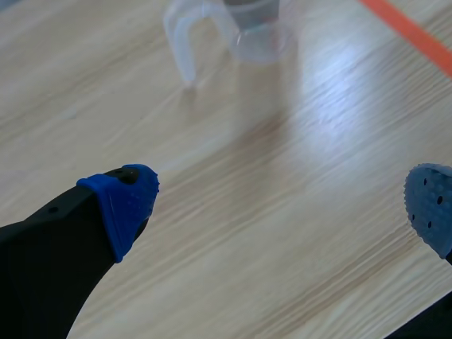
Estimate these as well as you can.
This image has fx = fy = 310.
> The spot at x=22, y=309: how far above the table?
around 20.5 cm
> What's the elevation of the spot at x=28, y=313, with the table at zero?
around 20.4 cm
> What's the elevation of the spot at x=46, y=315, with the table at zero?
around 19.8 cm
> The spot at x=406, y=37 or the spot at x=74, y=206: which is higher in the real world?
the spot at x=74, y=206
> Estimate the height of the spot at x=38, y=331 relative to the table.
around 20.0 cm
